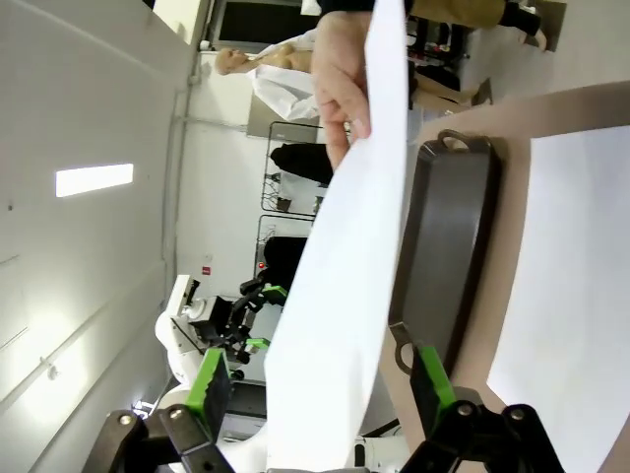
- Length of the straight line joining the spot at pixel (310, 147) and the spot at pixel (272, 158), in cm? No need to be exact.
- It's about 44 centimeters.
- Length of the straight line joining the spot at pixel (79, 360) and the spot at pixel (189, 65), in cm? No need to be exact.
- It's about 358 centimeters.
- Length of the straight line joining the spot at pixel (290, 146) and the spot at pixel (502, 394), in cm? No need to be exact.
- It's about 377 centimeters.
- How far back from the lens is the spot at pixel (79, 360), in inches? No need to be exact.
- Estimated at 91 inches.
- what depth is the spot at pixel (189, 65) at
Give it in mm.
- I'd estimate 3882 millimeters.
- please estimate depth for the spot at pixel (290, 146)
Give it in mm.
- 3847 millimeters, roughly.
